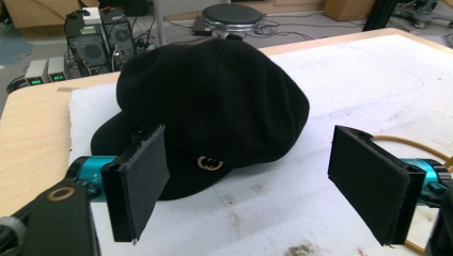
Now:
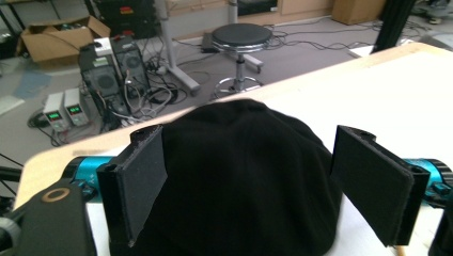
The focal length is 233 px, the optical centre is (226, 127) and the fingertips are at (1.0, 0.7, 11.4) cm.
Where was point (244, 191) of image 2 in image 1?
[213, 89]
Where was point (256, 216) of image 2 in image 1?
[222, 109]
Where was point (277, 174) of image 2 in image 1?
[243, 83]
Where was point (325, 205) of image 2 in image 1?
[285, 115]
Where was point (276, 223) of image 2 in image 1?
[239, 119]
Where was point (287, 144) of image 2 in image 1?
[255, 62]
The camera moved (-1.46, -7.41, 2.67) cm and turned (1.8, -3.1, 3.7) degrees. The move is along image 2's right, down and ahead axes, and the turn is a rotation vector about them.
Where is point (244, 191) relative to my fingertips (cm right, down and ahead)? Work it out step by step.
In image 1: (213, 89)
Lens distortion: small
With the camera's turn undone = (213, 89) rotated by (-1.8, 3.1, -3.7) degrees = (223, 97)
Disparity in y = 97 - 191 = -94 px
Pixels from centre = 97 - 127 = -30 px
Depth = (focal length × move down - pixels from centre × move ahead) / disparity = (233 × (-7.41) - (-30) × 2.67) / (-94) = (-1726.53 - (-80.1)) / (-94) = -1646.43 / (-94) = 17.5 cm
Right of the camera = (x - centre x) × depth / focal length = (244 - 226) × 17.5 / 233 = 1.4 cm
Down from the camera = (y - centre y) × depth / focal length = (191 - 127) × 17.5 / 233 = 4.8 cm
From the fingertips = (right, down, depth) - fingertips = (1.4, 4.8, 17.5) - (1.0, 0.7, 11.4) = (0.4, 4.1, 6.1) cm
Would the fingertips close on that exact spot? no
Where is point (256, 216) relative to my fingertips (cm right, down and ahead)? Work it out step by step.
In image 1: (222, 109)
Lens distortion: small
With the camera's turn undone = (222, 109) rotated by (-1.8, 3.1, -3.7) degrees = (234, 116)
Disparity in y = 116 - 216 = -100 px
Pixels from centre = 116 - 127 = -11 px
Depth = (focal length × move down - pixels from centre × move ahead) / disparity = (233 × (-7.41) - (-11) × 2.67) / (-100) = (-1726.53 - (-29.37)) / (-100) = -1697.16 / (-100) = 17.0 cm
Right of the camera = (x - centre x) × depth / focal length = (256 - 226) × 17.0 / 233 = 2.2 cm
Down from the camera = (y - centre y) × depth / focal length = (216 - 127) × 17.0 / 233 = 6.5 cm
From the fingertips = (right, down, depth) - fingertips = (2.2, 6.5, 17.0) - (1.0, 0.7, 11.4) = (1.2, 5.8, 5.6) cm
Would the fingertips close on that exact spot? no
